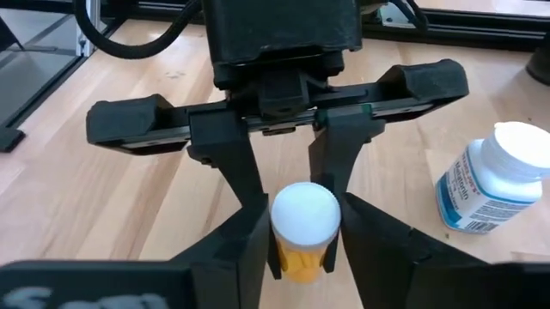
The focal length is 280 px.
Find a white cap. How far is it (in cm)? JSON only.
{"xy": [306, 207], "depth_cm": 10.2}
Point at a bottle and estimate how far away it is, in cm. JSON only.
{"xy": [490, 185], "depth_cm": 18.2}
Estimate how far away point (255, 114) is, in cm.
14.0
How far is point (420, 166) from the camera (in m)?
0.263
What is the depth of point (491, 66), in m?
0.371
